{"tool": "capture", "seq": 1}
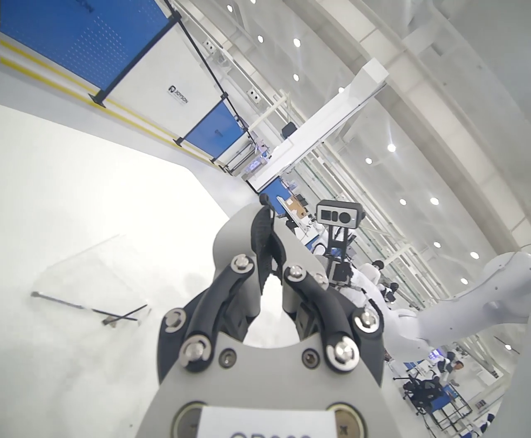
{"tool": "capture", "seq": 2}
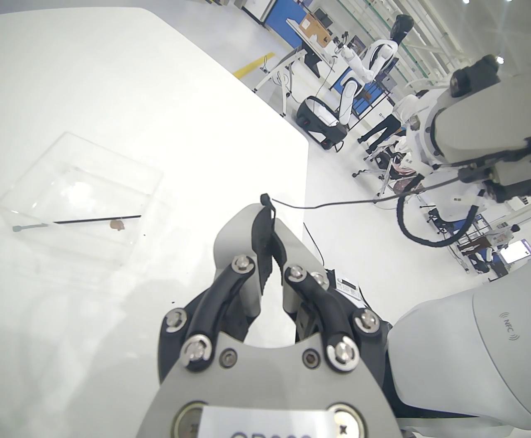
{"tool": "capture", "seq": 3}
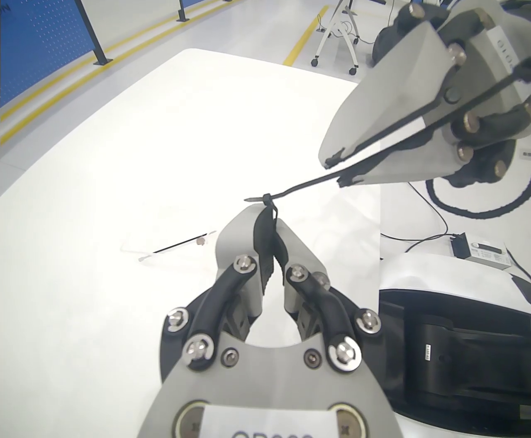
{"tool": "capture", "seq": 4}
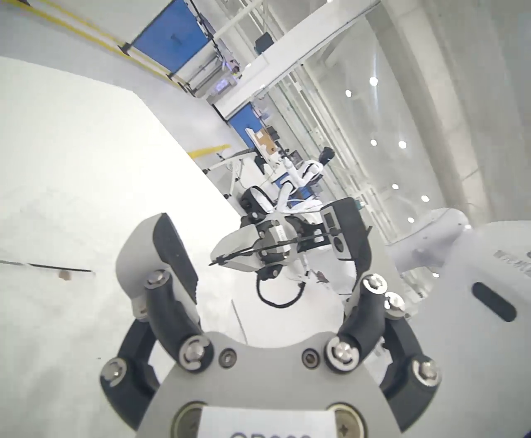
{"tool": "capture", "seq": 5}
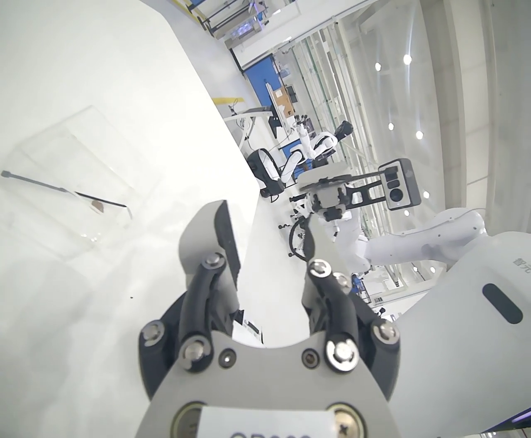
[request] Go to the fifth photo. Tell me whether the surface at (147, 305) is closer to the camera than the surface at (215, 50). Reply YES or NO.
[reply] YES
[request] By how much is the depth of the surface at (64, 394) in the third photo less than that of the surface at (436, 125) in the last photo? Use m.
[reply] 3.74
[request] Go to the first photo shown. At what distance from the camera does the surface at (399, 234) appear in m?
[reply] 5.50
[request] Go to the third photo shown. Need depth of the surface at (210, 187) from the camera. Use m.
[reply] 0.32
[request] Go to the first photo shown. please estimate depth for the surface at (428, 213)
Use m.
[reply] 4.83
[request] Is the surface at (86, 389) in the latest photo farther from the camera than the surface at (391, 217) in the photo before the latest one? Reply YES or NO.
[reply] NO
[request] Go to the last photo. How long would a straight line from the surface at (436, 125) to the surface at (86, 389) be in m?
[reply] 5.60
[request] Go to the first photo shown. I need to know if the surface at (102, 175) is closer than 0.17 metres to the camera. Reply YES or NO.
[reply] NO
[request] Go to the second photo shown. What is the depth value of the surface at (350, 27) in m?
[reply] 4.20
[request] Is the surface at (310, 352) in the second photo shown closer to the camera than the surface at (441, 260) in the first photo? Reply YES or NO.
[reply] YES
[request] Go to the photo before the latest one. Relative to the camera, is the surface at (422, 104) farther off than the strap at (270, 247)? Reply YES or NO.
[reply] YES
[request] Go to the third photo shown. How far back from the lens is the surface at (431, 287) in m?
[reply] 0.52
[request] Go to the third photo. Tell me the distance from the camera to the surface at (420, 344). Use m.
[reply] 0.52
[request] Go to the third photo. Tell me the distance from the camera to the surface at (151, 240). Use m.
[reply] 0.26
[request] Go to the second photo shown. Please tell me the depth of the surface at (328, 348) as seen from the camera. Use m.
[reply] 0.06
